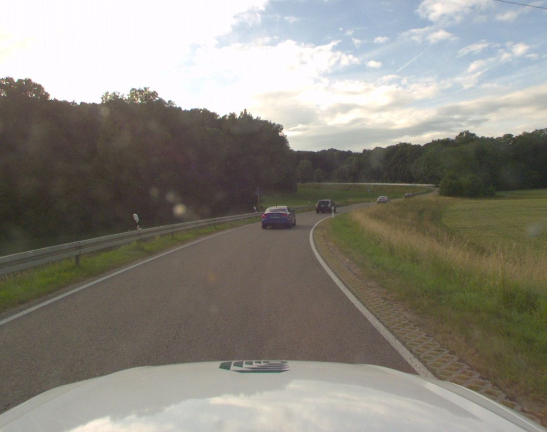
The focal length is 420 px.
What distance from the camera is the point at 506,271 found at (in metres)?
7.73

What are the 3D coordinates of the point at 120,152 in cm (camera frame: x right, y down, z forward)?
(-2454, -986, 6440)

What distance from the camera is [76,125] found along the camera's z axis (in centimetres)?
6458

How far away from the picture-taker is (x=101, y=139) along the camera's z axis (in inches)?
2795

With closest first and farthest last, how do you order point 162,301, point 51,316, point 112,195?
1. point 51,316
2. point 162,301
3. point 112,195

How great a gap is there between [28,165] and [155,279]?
57974mm

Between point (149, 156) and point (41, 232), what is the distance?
2180 centimetres

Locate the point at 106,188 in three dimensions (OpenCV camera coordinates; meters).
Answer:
(-26.68, -4.26, 64.35)

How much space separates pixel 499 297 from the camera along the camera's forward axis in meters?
7.03

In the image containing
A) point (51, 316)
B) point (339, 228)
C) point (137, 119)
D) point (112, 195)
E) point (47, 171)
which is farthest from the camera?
point (137, 119)

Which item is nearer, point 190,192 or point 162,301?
point 162,301

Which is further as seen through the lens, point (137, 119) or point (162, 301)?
point (137, 119)

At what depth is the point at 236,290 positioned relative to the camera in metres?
7.65

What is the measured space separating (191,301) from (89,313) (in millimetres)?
1545

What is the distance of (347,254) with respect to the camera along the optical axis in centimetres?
1325

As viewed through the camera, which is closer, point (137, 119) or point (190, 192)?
point (137, 119)

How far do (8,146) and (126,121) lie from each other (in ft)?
58.4

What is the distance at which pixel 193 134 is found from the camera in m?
77.7

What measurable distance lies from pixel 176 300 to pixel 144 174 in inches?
2566

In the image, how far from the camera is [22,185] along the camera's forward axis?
67.2 meters

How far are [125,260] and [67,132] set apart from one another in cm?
5939

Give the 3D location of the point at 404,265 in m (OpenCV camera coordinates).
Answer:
(3.06, 1.15, 10.20)

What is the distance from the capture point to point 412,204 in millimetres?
76014
